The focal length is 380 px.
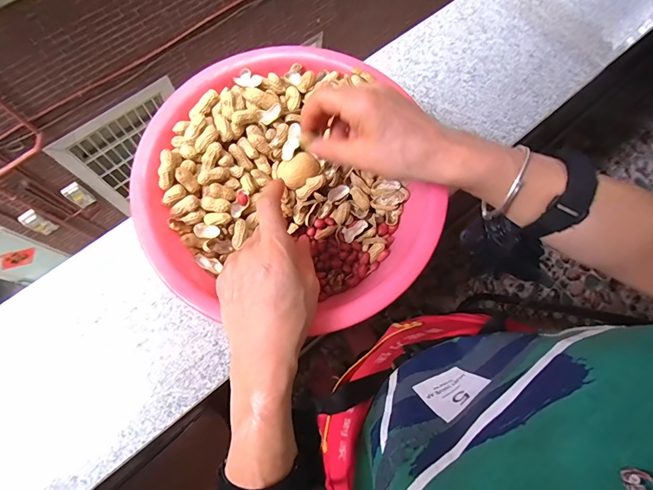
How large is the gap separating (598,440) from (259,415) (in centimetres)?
18.3

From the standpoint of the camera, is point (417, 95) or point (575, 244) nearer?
point (575, 244)

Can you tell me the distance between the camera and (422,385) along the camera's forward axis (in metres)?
0.309

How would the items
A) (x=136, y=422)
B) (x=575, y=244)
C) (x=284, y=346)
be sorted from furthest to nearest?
(x=136, y=422) → (x=575, y=244) → (x=284, y=346)

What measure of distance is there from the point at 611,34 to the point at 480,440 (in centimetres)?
56.1

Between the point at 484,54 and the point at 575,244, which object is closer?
the point at 575,244

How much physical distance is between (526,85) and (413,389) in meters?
0.392

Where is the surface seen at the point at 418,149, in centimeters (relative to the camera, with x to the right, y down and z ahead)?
(6.6, -6.8, 26.8)

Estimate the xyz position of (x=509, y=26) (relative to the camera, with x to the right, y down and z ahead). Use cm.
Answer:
(23.6, -28.1, 48.5)

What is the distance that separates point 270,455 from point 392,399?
0.116 meters

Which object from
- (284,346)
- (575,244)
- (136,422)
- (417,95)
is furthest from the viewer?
(417,95)

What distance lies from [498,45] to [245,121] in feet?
1.135

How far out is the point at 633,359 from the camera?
201 mm

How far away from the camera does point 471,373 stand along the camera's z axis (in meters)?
0.292

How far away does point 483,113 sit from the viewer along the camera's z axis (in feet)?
1.481

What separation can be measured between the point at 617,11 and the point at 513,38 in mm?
171

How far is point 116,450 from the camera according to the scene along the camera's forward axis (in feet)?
1.109

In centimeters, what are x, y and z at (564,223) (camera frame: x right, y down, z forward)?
(18.2, -1.6, 28.8)

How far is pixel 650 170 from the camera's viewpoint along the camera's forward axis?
1.601m

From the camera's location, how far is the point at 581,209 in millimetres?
281

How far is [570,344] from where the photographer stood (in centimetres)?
23.3

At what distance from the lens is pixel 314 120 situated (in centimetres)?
29.7

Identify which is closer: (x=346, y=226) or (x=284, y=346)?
(x=284, y=346)
